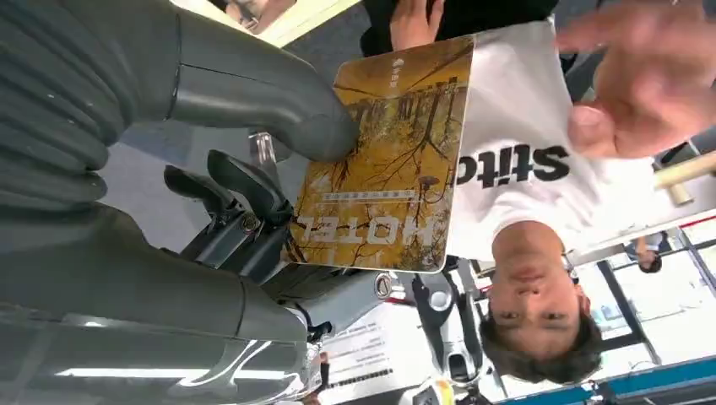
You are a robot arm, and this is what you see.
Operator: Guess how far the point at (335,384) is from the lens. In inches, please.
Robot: 248.5 in
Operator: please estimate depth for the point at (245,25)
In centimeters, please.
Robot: 46.0 cm
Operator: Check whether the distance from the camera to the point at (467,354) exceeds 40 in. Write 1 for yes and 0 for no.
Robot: 1
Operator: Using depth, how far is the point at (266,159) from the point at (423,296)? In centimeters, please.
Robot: 106.7 cm
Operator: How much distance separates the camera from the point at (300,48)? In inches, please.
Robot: 58.5 in
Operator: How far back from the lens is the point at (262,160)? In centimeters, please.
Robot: 195.6 cm
